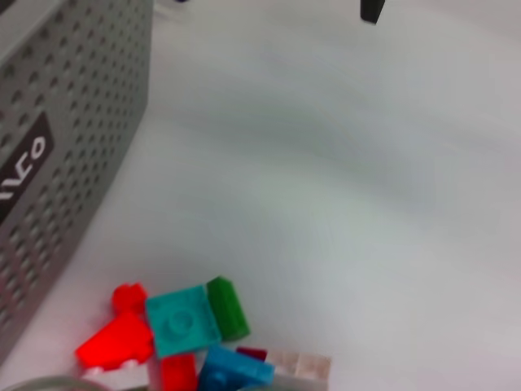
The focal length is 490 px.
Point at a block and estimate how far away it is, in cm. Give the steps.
Location: (181, 319)
Edge pixels: (152, 329), (213, 314)
Size in pixels = √((213 - 152)² + (329 - 314)²) = 63 px
Physical size ≈ 3.1 cm
Distance = focal length × physical size / size in pixels = 490 × 3.1 / 63 = 24.1 cm
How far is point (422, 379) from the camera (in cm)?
26.6
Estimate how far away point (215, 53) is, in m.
0.39
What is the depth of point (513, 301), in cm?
30.6
